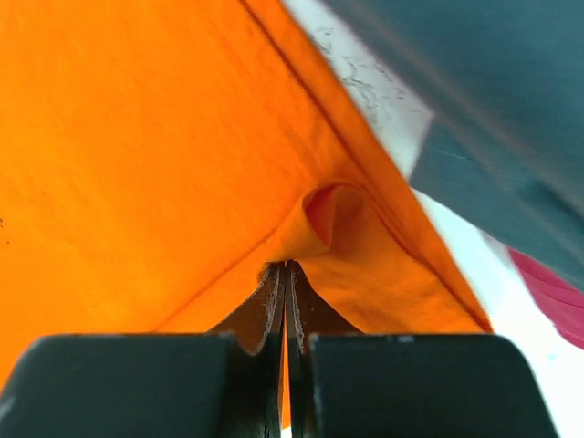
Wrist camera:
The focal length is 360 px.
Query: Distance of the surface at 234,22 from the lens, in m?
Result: That's 0.15 meters.
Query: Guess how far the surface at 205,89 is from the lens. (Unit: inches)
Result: It's 6 inches away.
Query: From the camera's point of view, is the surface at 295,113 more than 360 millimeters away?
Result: no
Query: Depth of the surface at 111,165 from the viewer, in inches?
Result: Estimated at 7 inches.
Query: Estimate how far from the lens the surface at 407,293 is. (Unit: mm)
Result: Approximately 148 millimeters.
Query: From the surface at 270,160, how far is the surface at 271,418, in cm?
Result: That's roughly 11 centimeters.
